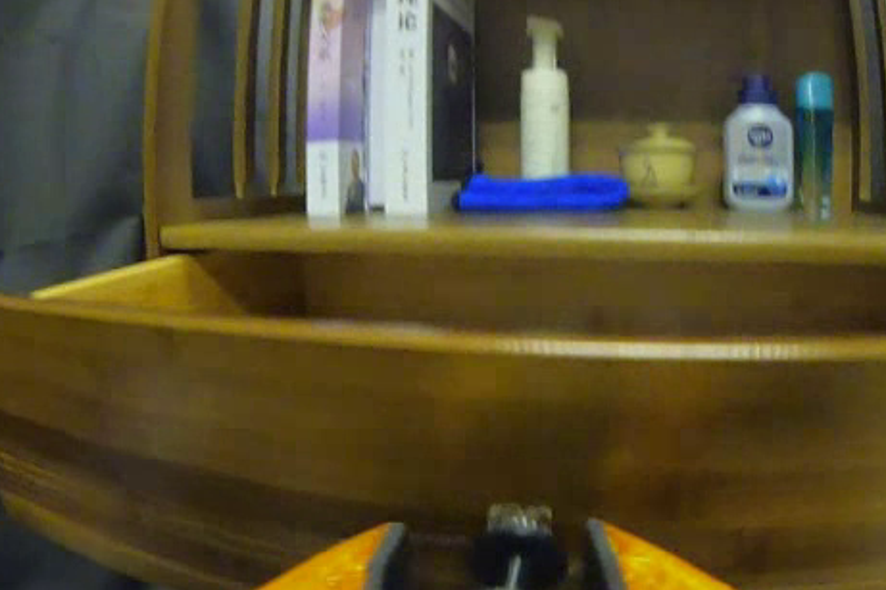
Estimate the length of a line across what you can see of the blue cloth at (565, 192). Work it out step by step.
Physical size ≈ 13.4 cm
Edges: (460, 192), (627, 192)
Size in the image = 627 - 460 = 167 px
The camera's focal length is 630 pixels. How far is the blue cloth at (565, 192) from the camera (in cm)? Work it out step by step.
Distance = focal length × physical size / size in the image = 630 × 13.4 / 167 = 50.6 cm
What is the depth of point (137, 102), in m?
0.826
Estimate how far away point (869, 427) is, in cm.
13.1
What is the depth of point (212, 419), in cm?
16.6
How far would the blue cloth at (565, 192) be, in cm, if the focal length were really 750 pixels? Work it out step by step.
Distance = focal length × physical size / size in the image = 750 × 13.4 / 167 = 60.2 cm
